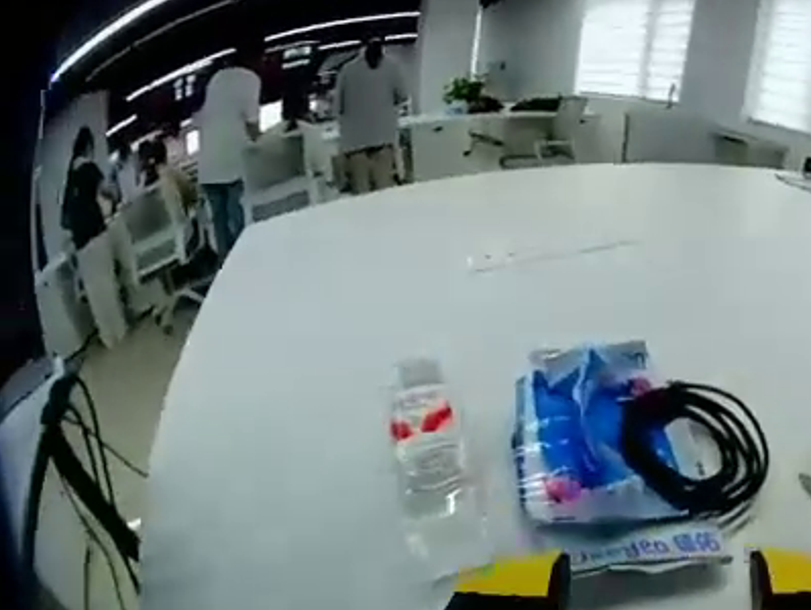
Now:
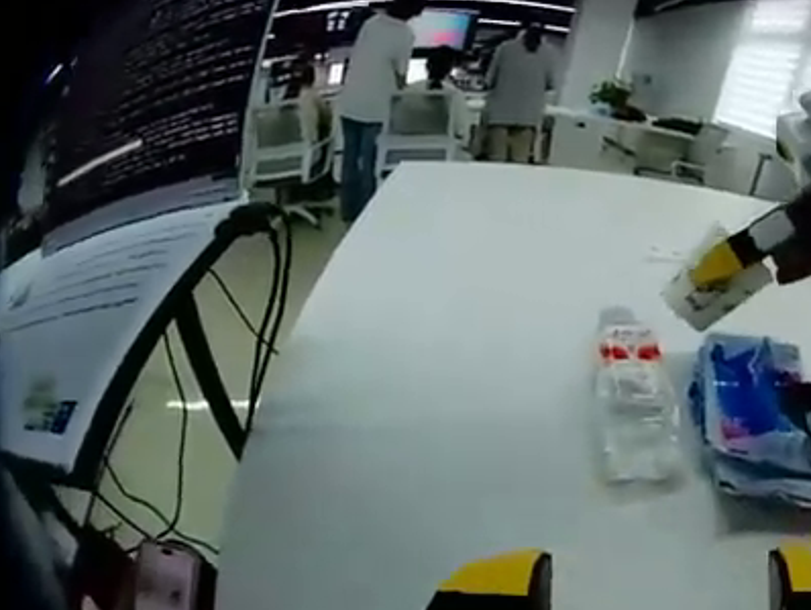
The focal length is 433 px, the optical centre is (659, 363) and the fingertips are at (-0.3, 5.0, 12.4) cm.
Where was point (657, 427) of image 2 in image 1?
[465, 506]
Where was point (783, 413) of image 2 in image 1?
[621, 444]
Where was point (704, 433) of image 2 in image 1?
[523, 500]
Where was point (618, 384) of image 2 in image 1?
[416, 464]
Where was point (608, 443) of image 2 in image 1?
[414, 540]
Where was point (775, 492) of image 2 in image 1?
[612, 564]
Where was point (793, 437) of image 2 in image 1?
[627, 486]
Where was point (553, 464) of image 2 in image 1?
[379, 572]
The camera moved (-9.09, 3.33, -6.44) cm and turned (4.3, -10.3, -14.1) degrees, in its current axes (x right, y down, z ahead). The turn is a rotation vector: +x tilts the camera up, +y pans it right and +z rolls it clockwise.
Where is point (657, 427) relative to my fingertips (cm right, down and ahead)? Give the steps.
Same point in image 1: (465, 506)
Lens distortion: too large to triangulate
Depth by eye: about 31.8 cm
Right of the camera = (x - centre x) * depth / focal length = (657 - 659) * 31.8 / 433 = -0.1 cm
Down from the camera = (y - centre y) * depth / focal length = (427 - 363) * 31.8 / 433 = 4.7 cm
Offset = (right, down, depth) - fingertips = (-0.1, 4.7, 31.8) - (-0.3, 5.0, 12.4) = (0.2, -0.3, 19.4) cm
Would the fingertips close on that exact spot? no
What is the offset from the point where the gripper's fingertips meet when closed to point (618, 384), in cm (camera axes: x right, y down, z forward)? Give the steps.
Same point in image 1: (416, 464)
Lens distortion: too large to triangulate
Depth by eye: about 30.3 cm
Right of the camera = (x - centre x) * depth / focal length = (618 - 659) * 30.3 / 433 = -2.9 cm
Down from the camera = (y - centre y) * depth / focal length = (384 - 363) * 30.3 / 433 = 1.5 cm
Offset = (right, down, depth) - fingertips = (-2.9, 1.5, 30.3) - (-0.3, 5.0, 12.4) = (-2.6, -3.5, 17.9) cm
Would the fingertips close on that exact spot? no
